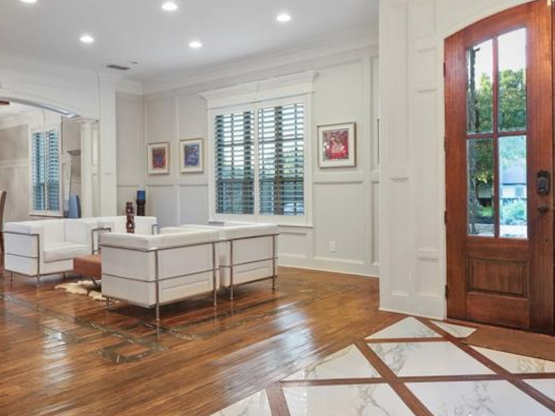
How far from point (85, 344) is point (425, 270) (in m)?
2.81

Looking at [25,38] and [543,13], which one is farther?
[25,38]

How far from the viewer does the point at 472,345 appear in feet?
11.9

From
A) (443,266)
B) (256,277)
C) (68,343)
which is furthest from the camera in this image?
(256,277)

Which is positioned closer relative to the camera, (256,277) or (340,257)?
(256,277)

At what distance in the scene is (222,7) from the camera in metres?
5.11

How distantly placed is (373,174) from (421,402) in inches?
151

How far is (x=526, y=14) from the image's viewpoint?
3770 mm

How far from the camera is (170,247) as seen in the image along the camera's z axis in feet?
13.8

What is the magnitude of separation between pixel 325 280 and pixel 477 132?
2.67m

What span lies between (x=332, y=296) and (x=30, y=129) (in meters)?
7.70

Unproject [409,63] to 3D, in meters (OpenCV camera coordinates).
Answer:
(1.13, -1.26, 4.32)

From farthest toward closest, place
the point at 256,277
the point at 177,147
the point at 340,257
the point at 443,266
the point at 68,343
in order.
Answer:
1. the point at 177,147
2. the point at 340,257
3. the point at 256,277
4. the point at 443,266
5. the point at 68,343

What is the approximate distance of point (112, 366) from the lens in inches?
123

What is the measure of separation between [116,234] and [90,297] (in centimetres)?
107

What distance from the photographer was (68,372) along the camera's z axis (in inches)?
118

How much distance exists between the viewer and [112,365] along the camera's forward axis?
10.3 ft

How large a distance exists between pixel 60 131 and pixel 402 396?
8.17 meters

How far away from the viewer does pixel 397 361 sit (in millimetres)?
3297

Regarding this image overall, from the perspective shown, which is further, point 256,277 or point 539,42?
point 256,277

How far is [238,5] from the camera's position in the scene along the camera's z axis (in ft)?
16.7

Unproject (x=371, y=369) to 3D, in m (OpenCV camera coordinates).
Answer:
(0.58, 1.00, 3.17)

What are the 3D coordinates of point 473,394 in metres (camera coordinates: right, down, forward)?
(1.05, 1.00, 2.80)
